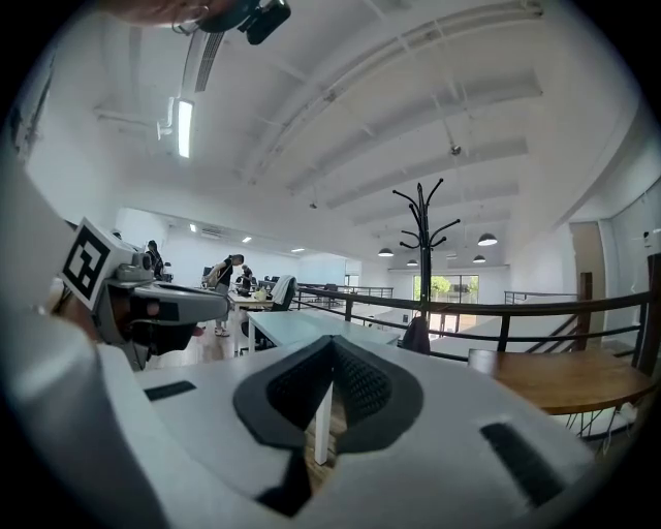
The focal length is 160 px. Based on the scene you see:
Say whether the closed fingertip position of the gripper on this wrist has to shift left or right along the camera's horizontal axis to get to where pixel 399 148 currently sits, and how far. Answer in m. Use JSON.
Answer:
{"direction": "right", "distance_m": 1.367}

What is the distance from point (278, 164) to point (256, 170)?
1.743 feet

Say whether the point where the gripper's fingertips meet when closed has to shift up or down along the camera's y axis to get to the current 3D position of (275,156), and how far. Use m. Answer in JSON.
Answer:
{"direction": "up", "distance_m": 2.113}

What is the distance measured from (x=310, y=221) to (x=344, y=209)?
4.278ft

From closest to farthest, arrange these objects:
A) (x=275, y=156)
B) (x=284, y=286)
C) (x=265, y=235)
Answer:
(x=284, y=286), (x=275, y=156), (x=265, y=235)

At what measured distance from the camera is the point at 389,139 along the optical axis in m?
2.198

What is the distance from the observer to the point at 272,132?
2.200m

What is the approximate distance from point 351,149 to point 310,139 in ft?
2.765

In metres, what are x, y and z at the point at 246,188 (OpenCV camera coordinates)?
(-2.356, -1.964, 3.754)

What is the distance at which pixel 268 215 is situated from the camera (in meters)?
4.236

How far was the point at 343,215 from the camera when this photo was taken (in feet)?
19.016

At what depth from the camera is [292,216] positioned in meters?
4.706

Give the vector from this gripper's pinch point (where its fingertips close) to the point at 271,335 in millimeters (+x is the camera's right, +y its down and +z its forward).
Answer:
(-416, 474, 874)

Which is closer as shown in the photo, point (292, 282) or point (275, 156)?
point (292, 282)

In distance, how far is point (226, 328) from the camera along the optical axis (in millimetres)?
2642

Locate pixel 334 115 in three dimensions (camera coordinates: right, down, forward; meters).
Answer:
(0.037, -2.371, 2.003)

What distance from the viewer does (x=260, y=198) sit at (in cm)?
404.1

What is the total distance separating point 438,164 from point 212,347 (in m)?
5.603

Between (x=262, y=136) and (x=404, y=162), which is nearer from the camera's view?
(x=262, y=136)

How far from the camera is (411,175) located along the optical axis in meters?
3.239

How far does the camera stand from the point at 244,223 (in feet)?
12.597

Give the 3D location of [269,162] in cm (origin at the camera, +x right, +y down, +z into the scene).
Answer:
(-132.6, -205.2, 284.4)

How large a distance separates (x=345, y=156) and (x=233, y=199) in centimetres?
302.8

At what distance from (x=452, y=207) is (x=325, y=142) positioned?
158.15 inches

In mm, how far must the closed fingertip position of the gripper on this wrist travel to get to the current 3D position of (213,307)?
134

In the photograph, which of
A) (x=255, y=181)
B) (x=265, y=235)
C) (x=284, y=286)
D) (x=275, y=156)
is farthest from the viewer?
(x=265, y=235)

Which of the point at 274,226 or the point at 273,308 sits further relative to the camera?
the point at 274,226
